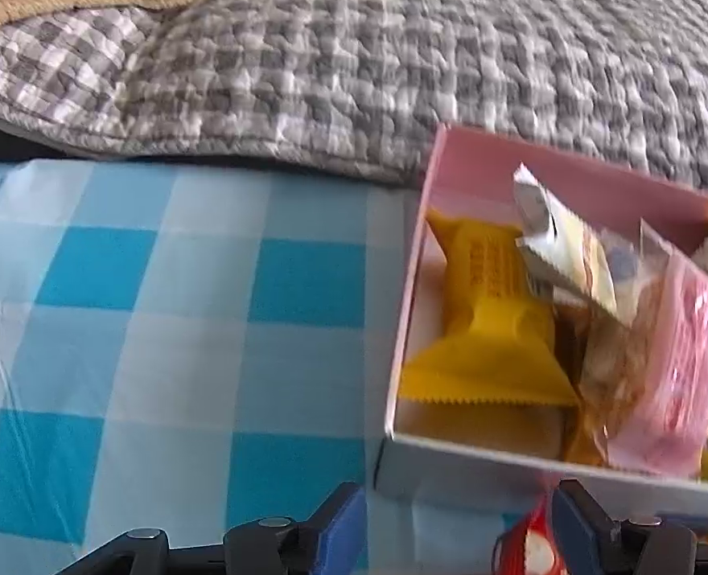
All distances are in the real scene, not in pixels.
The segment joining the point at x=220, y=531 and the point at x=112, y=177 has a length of 226 mm.
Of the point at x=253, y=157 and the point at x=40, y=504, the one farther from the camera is the point at x=253, y=157.
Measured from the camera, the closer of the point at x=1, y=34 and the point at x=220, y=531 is the point at x=220, y=531.
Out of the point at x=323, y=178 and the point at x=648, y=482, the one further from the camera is the point at x=323, y=178.
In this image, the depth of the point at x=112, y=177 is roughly 344 mm.
